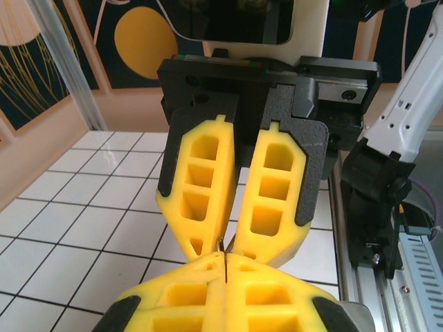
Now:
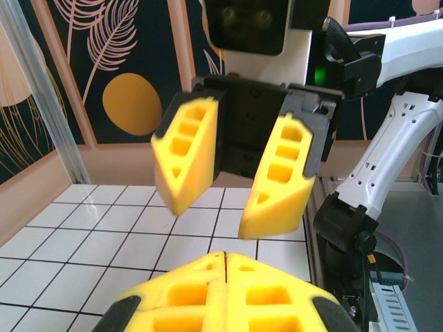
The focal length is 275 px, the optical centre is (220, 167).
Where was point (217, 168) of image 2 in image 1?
moved
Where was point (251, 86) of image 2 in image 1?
moved
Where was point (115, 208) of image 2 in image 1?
[132, 154]
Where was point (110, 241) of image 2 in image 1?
[128, 186]
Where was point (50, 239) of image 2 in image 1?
[70, 183]
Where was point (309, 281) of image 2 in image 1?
[331, 228]
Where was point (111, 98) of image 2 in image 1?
[123, 37]
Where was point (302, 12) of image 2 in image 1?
moved
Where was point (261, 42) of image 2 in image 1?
moved
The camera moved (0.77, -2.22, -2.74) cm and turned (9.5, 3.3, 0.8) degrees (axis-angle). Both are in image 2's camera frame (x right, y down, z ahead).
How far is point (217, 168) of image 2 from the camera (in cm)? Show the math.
Match in image 1: it moved, so can't triangulate
Depth by eye ≈ 18.6 cm
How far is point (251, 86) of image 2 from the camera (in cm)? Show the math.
Match in image 1: it moved, so can't triangulate
Depth by eye ≈ 15.9 cm
